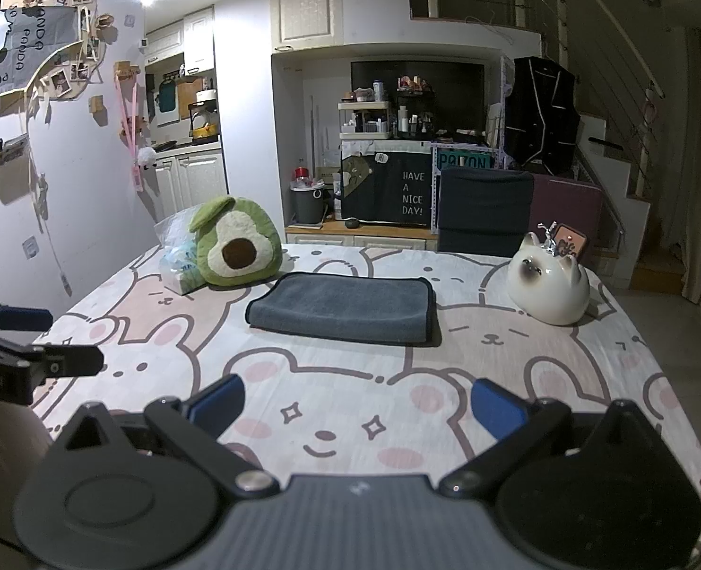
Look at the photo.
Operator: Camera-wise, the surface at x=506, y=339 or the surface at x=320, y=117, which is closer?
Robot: When the surface at x=506, y=339 and the surface at x=320, y=117 are compared by distance to the camera, the closer is the surface at x=506, y=339.
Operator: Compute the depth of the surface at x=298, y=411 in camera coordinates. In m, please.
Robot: Seen from the camera, the surface at x=298, y=411 lies at a depth of 0.41 meters.
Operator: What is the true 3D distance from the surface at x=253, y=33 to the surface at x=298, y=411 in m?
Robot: The actual distance between the surface at x=253, y=33 and the surface at x=298, y=411 is close to 2.38 meters.
